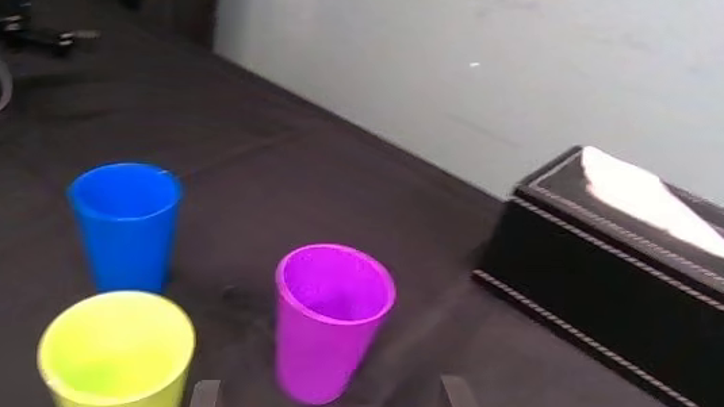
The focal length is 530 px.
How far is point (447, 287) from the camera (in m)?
0.431
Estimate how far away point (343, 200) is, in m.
0.512
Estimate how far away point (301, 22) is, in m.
0.996
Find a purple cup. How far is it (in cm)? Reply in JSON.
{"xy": [337, 292], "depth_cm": 33.1}
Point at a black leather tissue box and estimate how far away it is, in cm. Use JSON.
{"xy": [620, 285], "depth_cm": 35.6}
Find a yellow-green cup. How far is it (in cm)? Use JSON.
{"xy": [115, 356], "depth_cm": 26.9}
